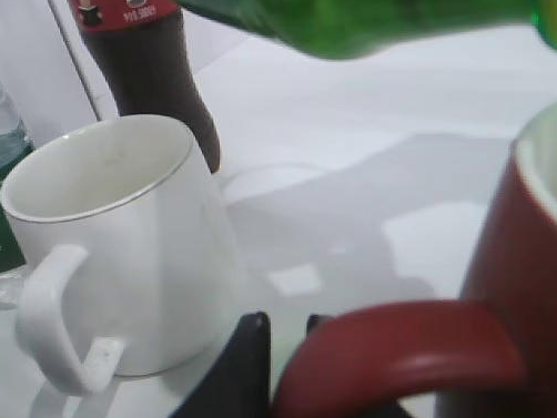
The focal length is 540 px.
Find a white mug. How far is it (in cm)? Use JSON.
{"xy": [124, 243], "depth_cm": 19.8}
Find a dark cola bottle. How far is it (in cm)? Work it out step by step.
Pixel: (142, 43)
Opposite edges: (105, 77), (186, 46)
Size in pixels = √((186 - 105)² + (77 - 46)²) = 87 px
Actual size ≈ 4.8 cm
Depth = focal length · actual size / size in pixels = 540 · 4.8 / 87 = 29.8 cm
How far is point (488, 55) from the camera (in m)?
0.437
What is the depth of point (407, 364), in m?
0.070
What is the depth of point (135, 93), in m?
0.304
